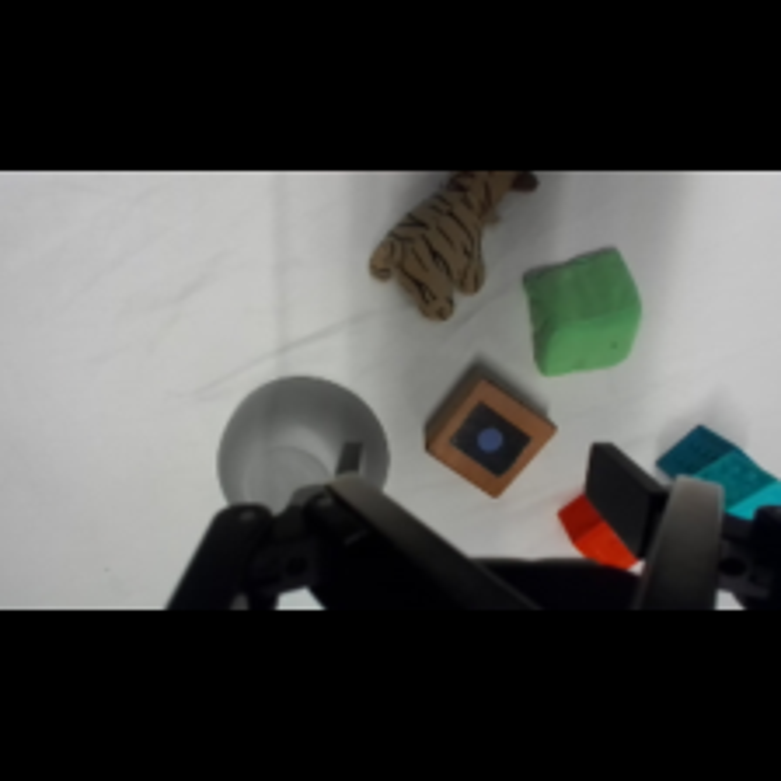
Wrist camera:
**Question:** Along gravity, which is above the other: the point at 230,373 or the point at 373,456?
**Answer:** The point at 373,456 is higher.

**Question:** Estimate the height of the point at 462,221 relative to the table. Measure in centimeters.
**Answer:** Its height is 6.4 cm.

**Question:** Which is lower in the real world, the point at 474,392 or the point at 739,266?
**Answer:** It's the point at 739,266.

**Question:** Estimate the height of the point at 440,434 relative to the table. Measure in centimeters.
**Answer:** Its height is 3.6 cm.

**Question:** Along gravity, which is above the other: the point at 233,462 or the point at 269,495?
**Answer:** It's the point at 269,495.

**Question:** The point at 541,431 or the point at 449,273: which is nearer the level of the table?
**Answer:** The point at 541,431 is lower.

